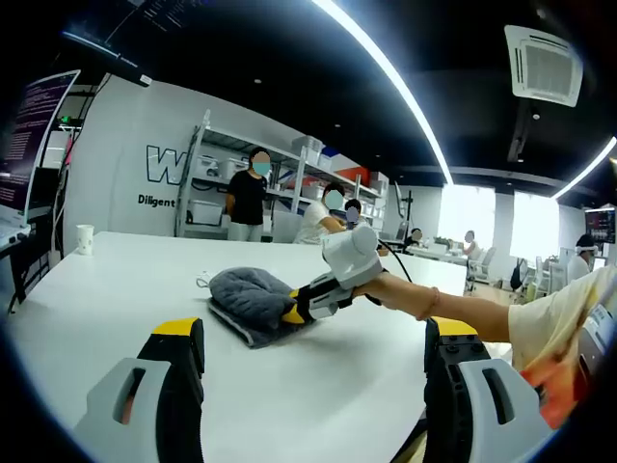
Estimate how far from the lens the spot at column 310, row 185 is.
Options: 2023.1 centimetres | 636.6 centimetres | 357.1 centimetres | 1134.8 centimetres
357.1 centimetres
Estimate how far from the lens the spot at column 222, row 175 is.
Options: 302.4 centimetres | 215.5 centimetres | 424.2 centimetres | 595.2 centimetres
215.5 centimetres
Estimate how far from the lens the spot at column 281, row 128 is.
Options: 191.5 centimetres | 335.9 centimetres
335.9 centimetres
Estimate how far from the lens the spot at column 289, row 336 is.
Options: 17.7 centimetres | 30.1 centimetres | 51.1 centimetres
30.1 centimetres
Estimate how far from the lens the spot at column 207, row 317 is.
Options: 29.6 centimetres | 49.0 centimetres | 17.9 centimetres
29.6 centimetres
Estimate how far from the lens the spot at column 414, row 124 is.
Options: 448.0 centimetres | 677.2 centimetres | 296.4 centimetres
296.4 centimetres
